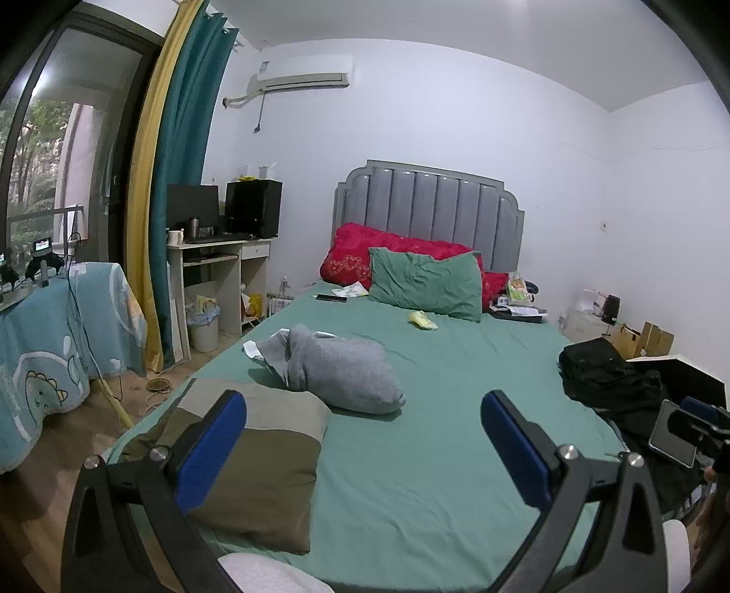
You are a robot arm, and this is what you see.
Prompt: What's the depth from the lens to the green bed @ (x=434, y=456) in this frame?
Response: Around 0.491m.

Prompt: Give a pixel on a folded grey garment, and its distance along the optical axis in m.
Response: (x=342, y=370), 0.597m

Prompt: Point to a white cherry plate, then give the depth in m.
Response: Not visible.

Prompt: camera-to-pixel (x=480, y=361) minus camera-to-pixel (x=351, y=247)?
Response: Around -0.813m.

